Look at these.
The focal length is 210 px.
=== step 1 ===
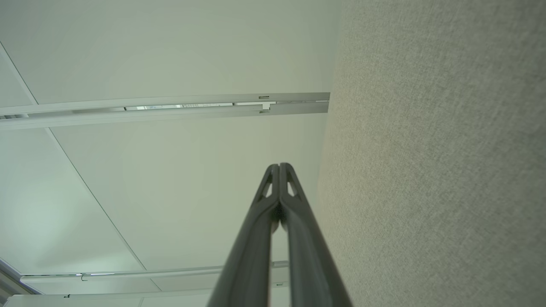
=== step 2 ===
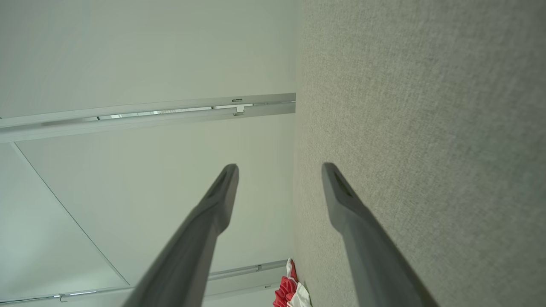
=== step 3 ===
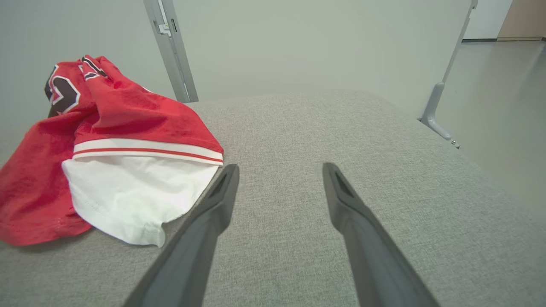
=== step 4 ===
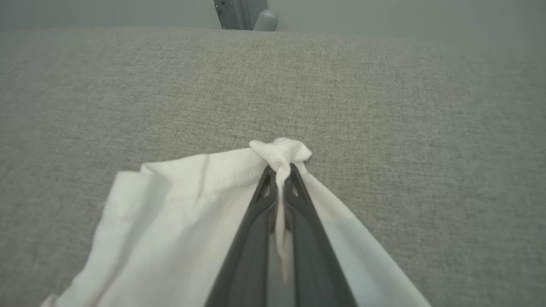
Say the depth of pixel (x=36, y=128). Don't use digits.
Twelve centimetres.
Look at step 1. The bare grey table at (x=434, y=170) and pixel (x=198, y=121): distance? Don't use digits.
Sixty-six centimetres.
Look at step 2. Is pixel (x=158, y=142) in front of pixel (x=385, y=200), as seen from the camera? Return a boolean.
False
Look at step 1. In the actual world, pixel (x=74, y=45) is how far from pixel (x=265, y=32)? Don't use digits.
Fifty-four centimetres.
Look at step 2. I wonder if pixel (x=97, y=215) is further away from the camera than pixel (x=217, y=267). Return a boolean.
False
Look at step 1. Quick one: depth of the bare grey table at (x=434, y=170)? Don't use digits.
Fifteen centimetres.
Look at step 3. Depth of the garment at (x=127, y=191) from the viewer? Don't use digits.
Twenty centimetres.
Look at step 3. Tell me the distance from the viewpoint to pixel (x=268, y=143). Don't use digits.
Thirty centimetres.
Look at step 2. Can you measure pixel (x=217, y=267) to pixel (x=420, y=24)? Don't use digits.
One hundred twenty-four centimetres.
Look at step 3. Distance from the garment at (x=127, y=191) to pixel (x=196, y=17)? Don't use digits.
Fifty-seven centimetres.
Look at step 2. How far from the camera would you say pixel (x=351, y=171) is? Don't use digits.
Twenty centimetres.
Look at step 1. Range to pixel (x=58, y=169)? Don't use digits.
Seventy-four centimetres.
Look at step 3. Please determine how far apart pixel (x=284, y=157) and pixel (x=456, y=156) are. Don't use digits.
Twenty-four centimetres.
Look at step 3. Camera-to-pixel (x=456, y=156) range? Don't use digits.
Twenty-eight centimetres.
